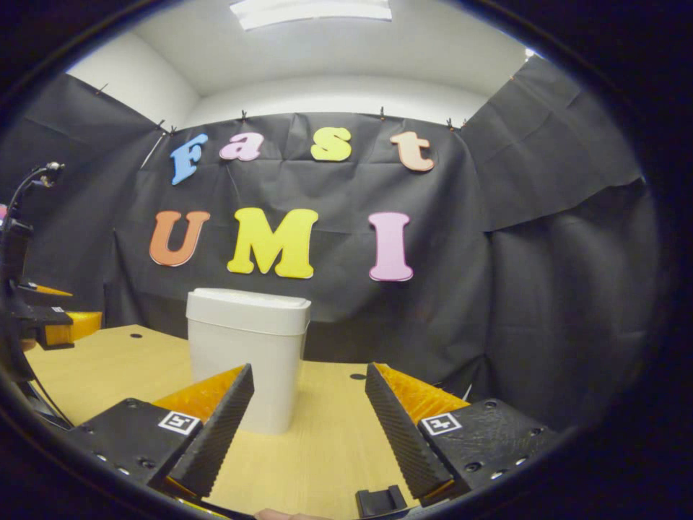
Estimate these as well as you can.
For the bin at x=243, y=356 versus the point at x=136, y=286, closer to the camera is the bin at x=243, y=356.
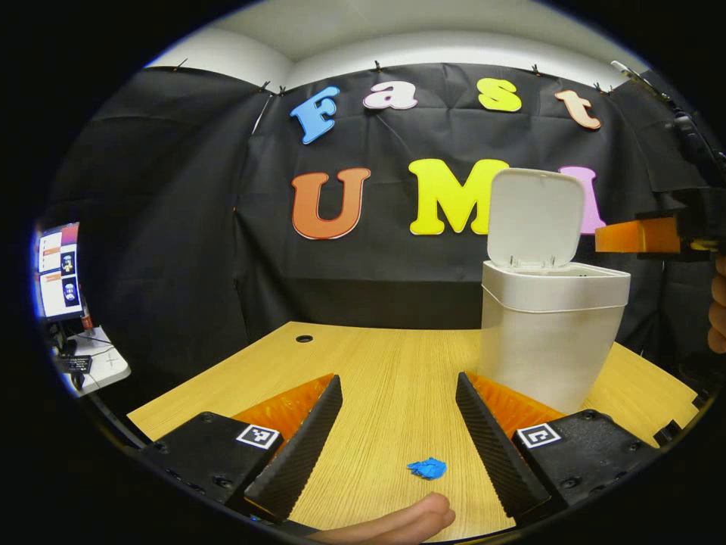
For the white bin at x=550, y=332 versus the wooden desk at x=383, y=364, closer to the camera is the white bin.
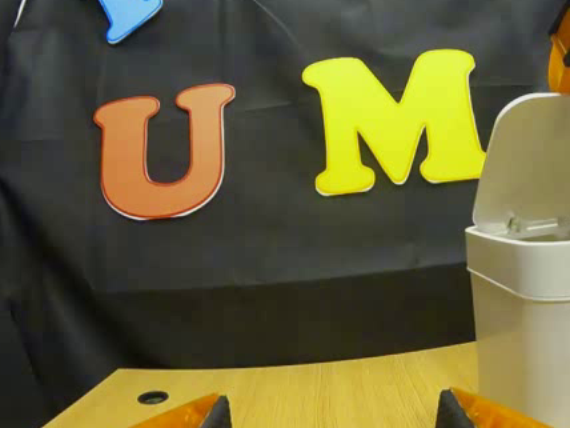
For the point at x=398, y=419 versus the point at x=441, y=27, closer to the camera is the point at x=398, y=419.
